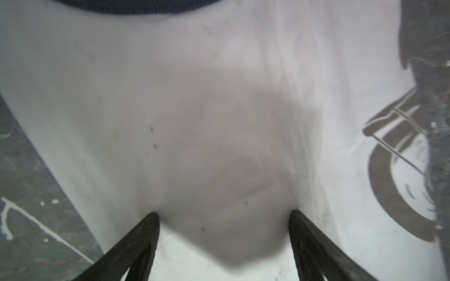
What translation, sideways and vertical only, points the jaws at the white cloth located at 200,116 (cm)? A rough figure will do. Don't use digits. one centimetre to the left / six centimetres up
